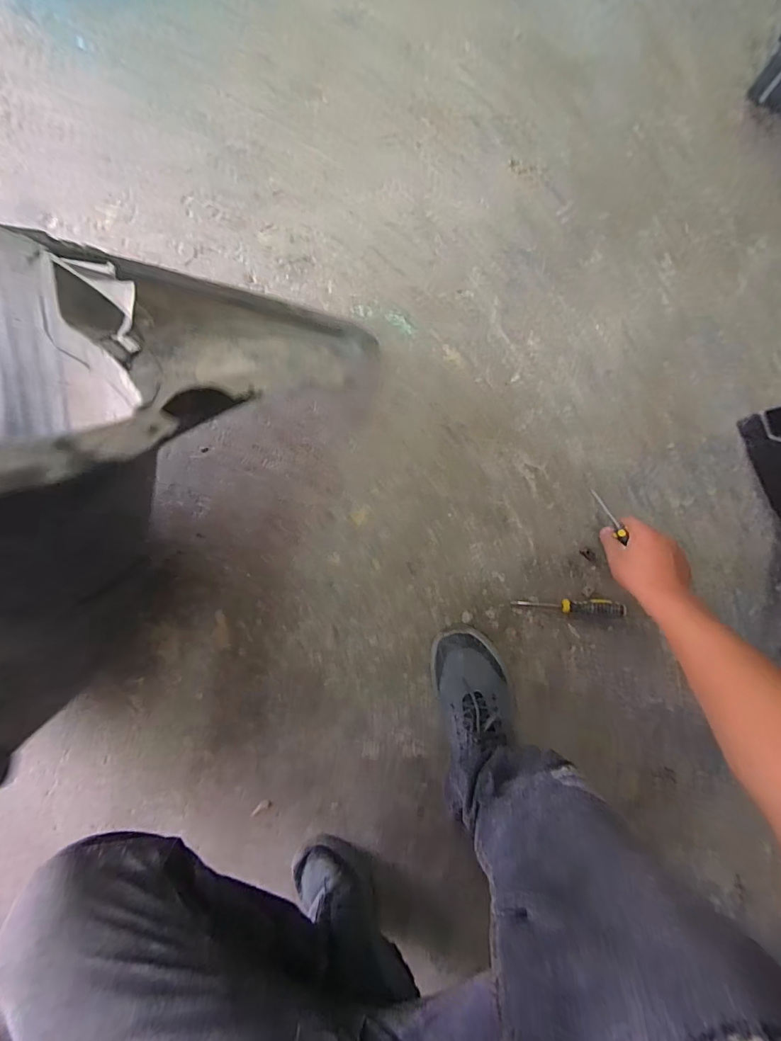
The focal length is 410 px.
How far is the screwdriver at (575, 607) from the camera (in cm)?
63.2
